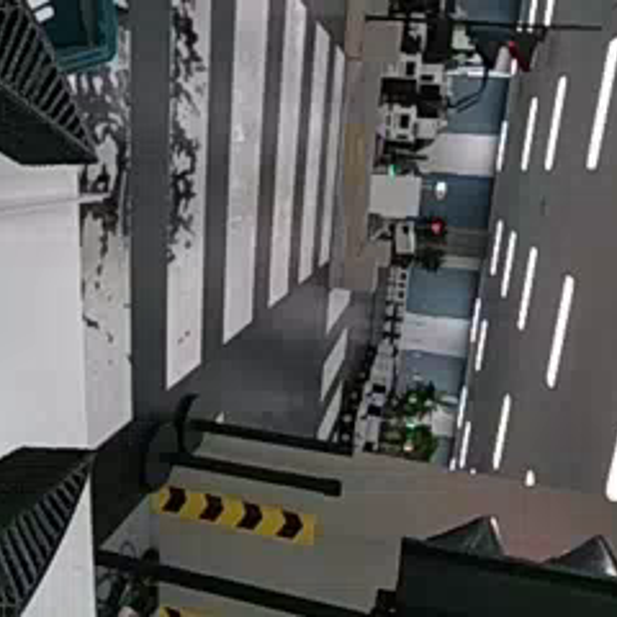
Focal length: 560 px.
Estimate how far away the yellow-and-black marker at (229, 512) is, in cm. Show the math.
Physical size ≈ 77.2 cm
Edge pixels: (156, 496), (314, 532)
Apparent size = √((314 − 156)² + (532 − 496)²) = 162 px
Depth = focal length × physical size / apparent size = 560 × 77.2 / 162 = 266.9 cm
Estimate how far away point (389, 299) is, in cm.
1463.4
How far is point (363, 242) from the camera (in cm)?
767.7
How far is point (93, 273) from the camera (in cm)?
197.0
